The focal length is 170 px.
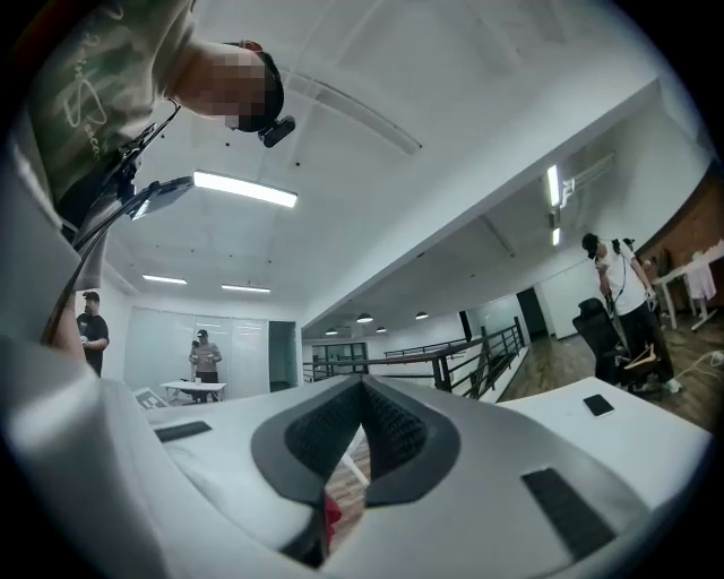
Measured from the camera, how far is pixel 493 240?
3.905m

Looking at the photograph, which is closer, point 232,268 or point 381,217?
point 381,217

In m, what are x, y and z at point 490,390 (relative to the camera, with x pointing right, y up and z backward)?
(1.995, -1.582, -1.998)

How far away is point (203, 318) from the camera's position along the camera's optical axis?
149.11 inches

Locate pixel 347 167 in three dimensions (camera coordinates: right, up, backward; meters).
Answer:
(-0.184, 1.781, -2.223)

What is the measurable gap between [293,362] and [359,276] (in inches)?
157.32

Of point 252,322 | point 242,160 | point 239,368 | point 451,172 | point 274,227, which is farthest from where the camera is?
point 252,322

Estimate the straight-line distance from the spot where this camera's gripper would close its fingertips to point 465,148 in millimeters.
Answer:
2194

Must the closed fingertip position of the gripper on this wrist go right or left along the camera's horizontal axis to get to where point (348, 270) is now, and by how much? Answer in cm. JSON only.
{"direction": "left", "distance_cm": 19.8}

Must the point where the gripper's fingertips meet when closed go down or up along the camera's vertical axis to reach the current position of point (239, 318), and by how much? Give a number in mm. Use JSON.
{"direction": "down", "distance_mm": 844}

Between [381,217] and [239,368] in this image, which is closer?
[381,217]

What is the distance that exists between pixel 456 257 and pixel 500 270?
206.5cm

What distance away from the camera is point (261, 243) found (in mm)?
3609

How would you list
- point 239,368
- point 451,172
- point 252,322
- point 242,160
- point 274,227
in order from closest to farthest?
point 451,172
point 242,160
point 274,227
point 239,368
point 252,322

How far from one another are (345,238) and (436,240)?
6.369 feet

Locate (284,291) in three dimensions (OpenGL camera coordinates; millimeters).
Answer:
(-2454, -113, -5257)

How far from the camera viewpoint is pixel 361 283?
2673mm

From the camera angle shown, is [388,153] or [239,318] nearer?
[388,153]

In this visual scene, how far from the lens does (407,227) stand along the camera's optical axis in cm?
194.8

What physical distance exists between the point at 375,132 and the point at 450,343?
22.731 feet

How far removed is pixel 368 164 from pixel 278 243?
263.5cm

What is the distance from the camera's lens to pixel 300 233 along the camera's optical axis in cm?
347.6

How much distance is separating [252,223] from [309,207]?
4.180 ft

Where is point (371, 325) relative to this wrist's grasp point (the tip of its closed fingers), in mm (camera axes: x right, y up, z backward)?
(538, -1703, -7756)

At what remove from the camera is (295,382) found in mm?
4688

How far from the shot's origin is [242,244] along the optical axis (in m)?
3.531

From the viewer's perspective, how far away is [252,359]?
13.760 feet
